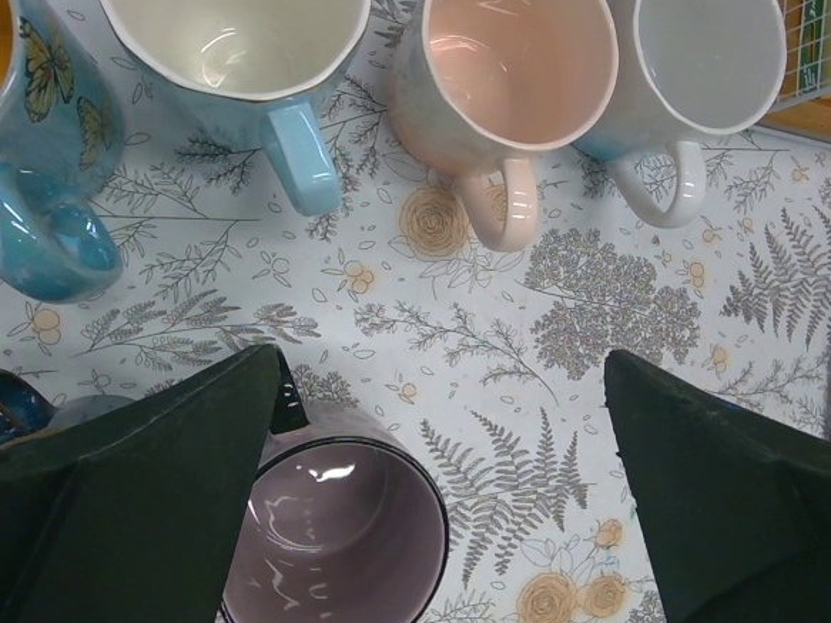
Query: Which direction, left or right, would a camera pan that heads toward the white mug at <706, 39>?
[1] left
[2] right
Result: [2]
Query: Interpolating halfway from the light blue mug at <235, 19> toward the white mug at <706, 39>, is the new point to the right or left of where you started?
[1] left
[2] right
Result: [2]
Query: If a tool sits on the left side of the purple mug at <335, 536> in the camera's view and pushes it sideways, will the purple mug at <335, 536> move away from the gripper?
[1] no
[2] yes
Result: [1]
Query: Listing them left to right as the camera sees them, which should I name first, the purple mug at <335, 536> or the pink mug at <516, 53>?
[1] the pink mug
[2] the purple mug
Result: [2]
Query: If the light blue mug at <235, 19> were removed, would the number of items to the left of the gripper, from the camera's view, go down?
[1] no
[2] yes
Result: [2]
